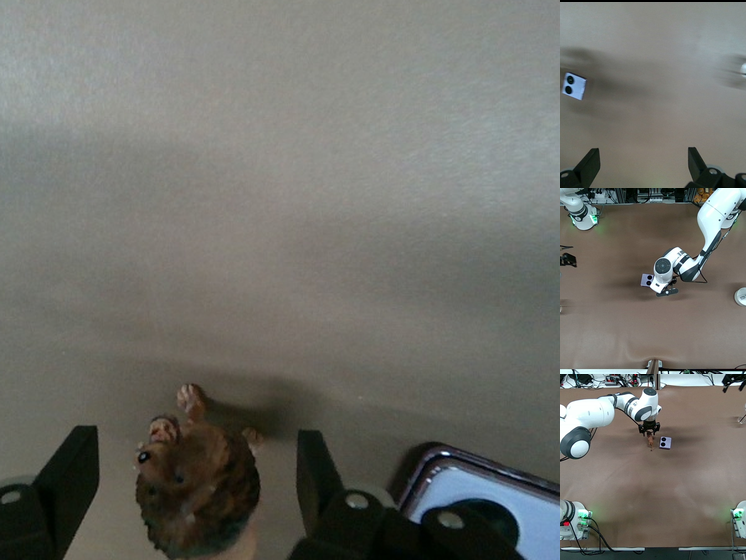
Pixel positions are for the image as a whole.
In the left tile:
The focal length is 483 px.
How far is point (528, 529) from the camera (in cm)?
17.6
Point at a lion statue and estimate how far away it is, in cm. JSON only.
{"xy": [198, 488], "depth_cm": 12.4}
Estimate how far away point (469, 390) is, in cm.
17.5
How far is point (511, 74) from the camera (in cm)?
14.9
